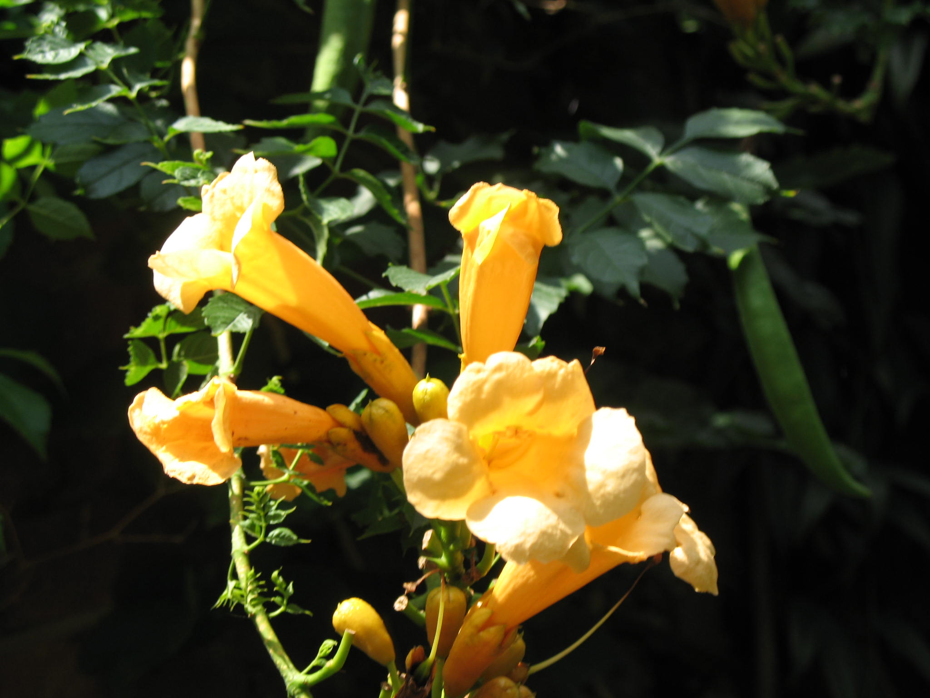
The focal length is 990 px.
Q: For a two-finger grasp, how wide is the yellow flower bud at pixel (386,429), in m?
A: 0.009 m
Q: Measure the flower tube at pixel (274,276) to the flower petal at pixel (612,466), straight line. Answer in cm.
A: 9.4 cm
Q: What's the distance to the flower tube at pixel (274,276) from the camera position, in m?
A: 0.234 m
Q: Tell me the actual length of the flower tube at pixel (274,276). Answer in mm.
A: 70 mm
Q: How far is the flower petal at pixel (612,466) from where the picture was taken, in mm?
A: 191 mm
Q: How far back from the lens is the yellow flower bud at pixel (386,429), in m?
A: 0.230 m
